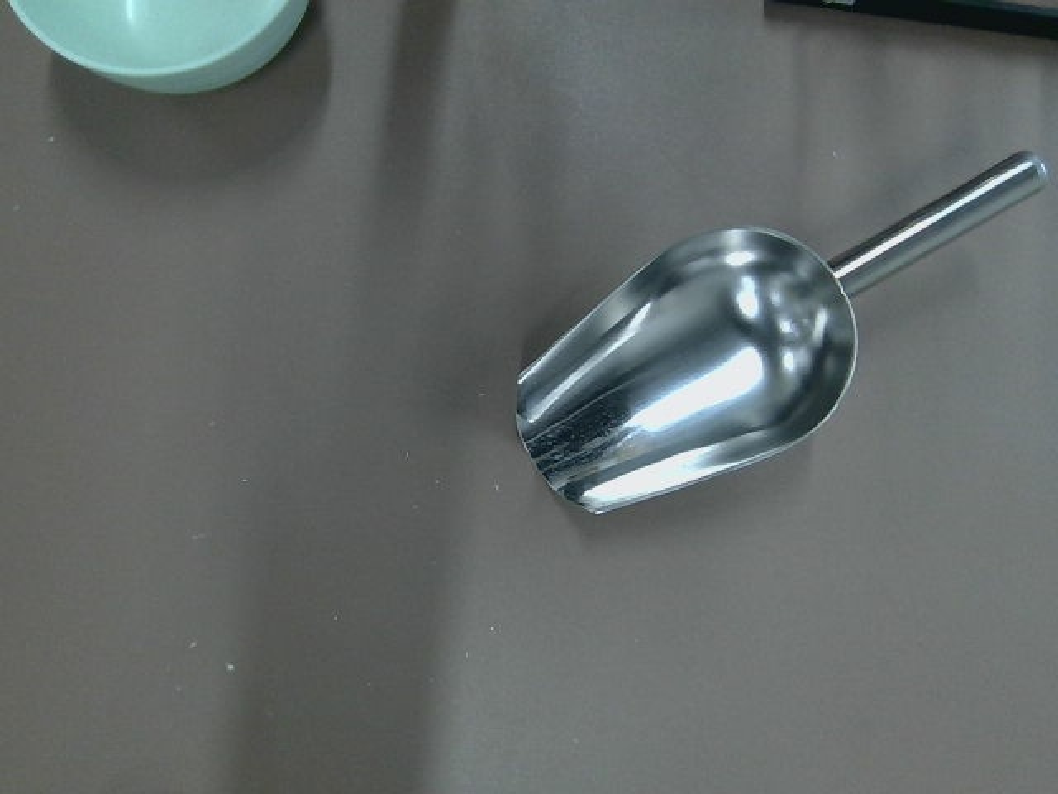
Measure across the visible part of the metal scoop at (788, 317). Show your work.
Real size ~ 22.1 cm
Endpoints: (526, 449), (995, 214)
Size in the image = sqrt((995 - 526)**2 + (449 - 214)**2) = 525 px
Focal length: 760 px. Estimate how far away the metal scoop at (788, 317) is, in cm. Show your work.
Depth = focal length * real size / size in the image = 760 * 22.1 / 525 = 32.0 cm
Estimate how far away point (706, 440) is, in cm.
32.5
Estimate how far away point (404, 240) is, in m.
0.359
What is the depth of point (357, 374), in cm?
35.2
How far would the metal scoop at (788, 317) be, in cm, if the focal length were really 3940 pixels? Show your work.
Depth = focal length * real size / size in the image = 3940 * 22.1 / 525 = 165.9 cm
